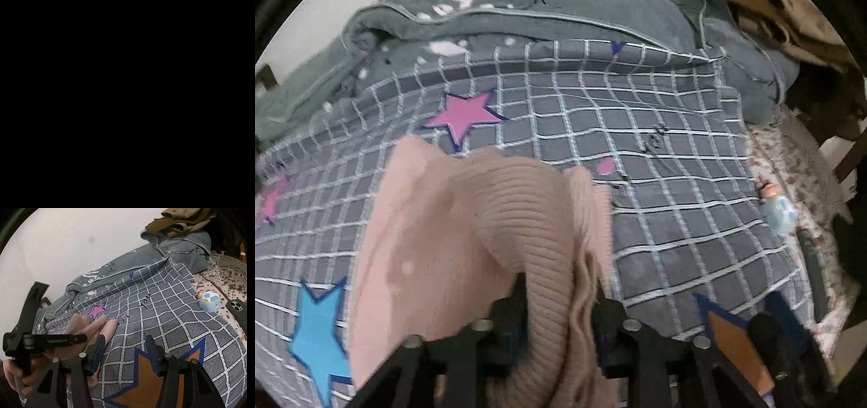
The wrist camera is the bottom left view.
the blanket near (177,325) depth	16.3 cm
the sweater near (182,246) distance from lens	28.5 cm
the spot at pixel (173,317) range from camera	19.4 cm
